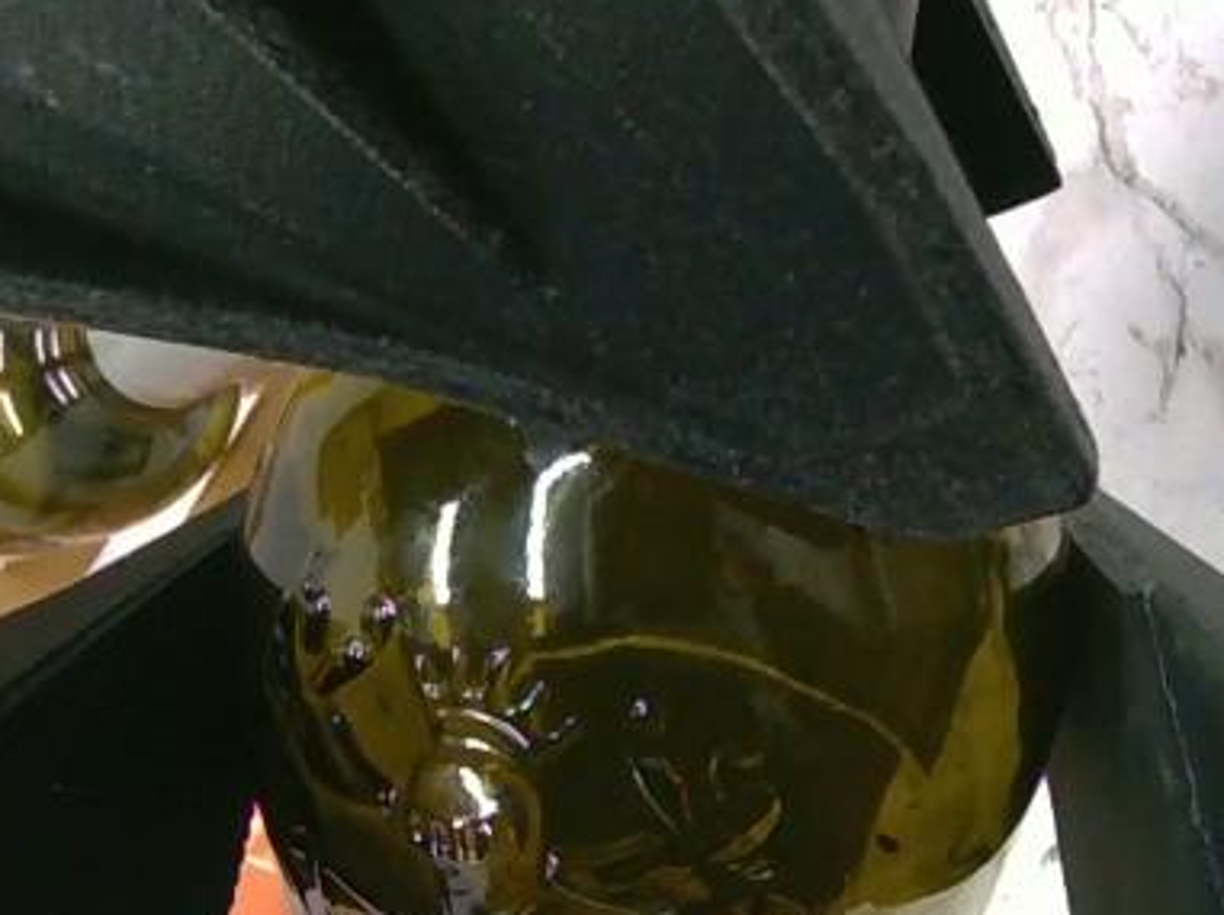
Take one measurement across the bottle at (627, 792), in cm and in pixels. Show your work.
True span: about 5.9 cm
Endpoints: (272, 720), (993, 867)
Span in pixels = sqrt((993 - 272)^2 + (867 - 720)^2) = 736 px
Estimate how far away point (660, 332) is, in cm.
7.7
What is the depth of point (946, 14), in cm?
10.2
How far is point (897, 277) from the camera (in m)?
0.074
